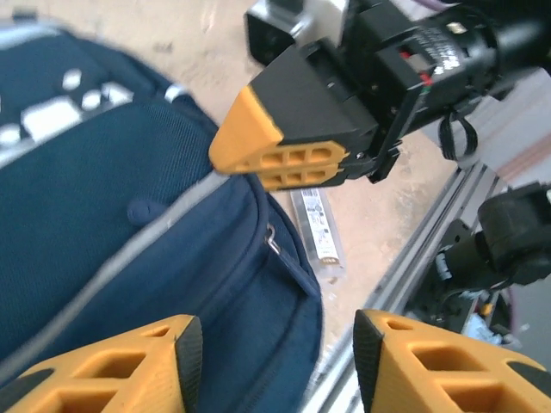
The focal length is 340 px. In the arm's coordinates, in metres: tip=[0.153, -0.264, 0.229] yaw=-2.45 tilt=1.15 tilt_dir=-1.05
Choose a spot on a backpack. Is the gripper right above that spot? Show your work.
Backpack: pixel (220, 249)
Going straight down, the gripper lands at: (171, 411)
Gap right in the picture ≈ -0.008 m, after correcting for the viewing angle (in raw pixels, the point is right of the landing spot)
Gap up in the picture ≈ 0.053 m
Picture right, in the arm's axes = (cos(yaw), sin(yaw)) = (cos(-2.45), sin(-2.45)) = (-0.770, -0.638)
Picture up, in the arm's axes = (-sin(yaw), cos(yaw)) = (0.638, -0.770)
Move = gap right × picture right + gap up × picture up = -0.008 × (-0.770, -0.638) + 0.053 × (0.638, -0.770) = (0.040, -0.036) m
New position = tip + move = (0.153, -0.264) + (0.040, -0.036) = (0.193, -0.300) m
Length of the move = √(0.040² + (-0.036)²) = 0.054 m
Lined up (within 0.02 m)? 0.054 ≥ 0.02, so no
